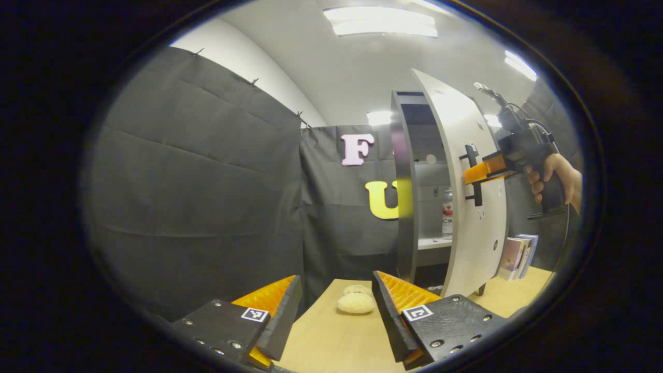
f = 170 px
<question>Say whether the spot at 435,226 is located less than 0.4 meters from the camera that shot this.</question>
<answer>No</answer>
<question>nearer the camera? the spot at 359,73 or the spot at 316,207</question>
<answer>The spot at 316,207</answer>
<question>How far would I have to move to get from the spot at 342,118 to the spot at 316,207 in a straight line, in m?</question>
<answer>2.90 meters</answer>
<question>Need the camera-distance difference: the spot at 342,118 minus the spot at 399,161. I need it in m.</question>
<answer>2.70 meters</answer>
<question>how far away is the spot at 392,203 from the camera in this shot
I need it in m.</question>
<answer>1.24 meters</answer>
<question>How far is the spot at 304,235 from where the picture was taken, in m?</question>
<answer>1.25 meters</answer>
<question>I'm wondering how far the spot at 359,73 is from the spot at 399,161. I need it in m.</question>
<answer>2.16 meters</answer>
